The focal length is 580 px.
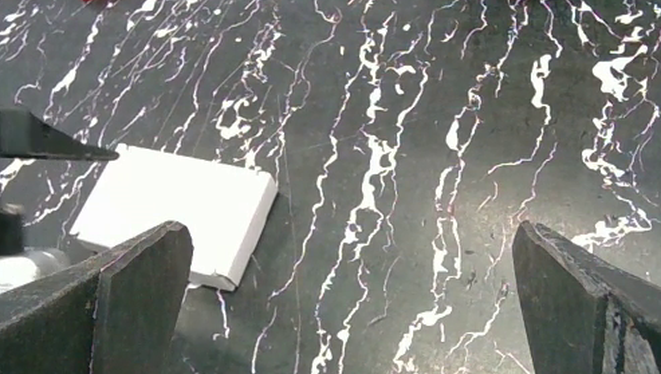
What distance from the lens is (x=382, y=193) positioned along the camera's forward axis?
16.62 inches

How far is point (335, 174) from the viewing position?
440 millimetres

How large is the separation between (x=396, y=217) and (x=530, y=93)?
0.144 meters

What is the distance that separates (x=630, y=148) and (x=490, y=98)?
0.108m

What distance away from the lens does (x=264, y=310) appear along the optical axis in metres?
0.400

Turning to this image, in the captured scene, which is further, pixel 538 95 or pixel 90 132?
pixel 90 132

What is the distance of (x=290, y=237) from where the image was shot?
42.2 centimetres

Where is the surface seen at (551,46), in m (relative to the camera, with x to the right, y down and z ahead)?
(0.178, -0.113, 0.450)

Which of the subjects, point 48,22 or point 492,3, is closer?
point 492,3

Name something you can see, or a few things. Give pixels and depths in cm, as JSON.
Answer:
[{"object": "paper box", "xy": [178, 207], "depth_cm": 42.4}]

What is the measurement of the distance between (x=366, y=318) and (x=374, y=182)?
10.1cm

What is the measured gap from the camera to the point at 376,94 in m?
0.468

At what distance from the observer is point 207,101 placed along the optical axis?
0.507 meters

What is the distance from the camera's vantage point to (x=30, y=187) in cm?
50.6

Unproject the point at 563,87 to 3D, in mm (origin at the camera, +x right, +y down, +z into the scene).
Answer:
(179, -76, 428)

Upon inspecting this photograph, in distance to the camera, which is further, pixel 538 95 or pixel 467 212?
pixel 538 95

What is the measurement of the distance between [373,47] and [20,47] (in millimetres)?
365

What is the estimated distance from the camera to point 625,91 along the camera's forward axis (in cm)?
41.4
